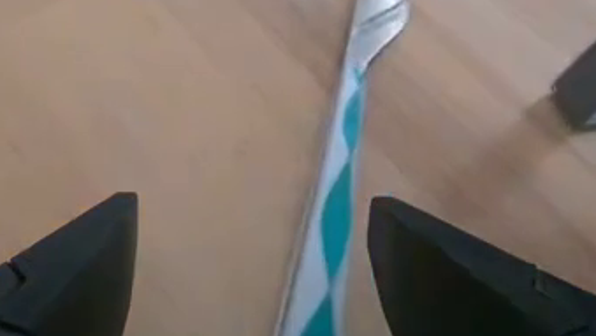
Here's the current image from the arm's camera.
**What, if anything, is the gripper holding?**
The gripper doesn't appear to be holding anything.

**Now find how far pixel column 65, row 306 is from the slim knife at column 345, row 194. Answer in millimeters. Just the number.**
88

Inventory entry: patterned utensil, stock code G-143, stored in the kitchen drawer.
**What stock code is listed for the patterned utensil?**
The stock code listed is G-143.

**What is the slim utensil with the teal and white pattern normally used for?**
Cutting or spreading food

**Which lies at the greater depth: pixel column 13, row 113 or pixel column 65, row 306?**
pixel column 13, row 113

**Need depth of the slim knife at column 345, row 194 from the camera. Answer in millimeters. Just the number.**
144

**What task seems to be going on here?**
Lining up to pick up a utensil

